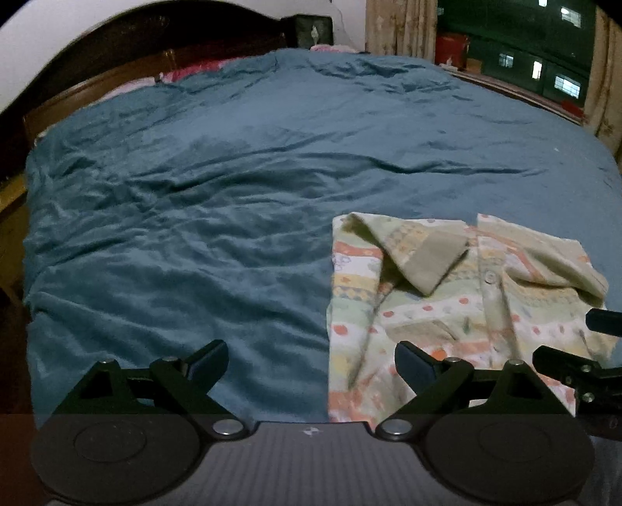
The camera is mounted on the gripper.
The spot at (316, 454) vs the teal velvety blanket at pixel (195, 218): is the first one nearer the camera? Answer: yes
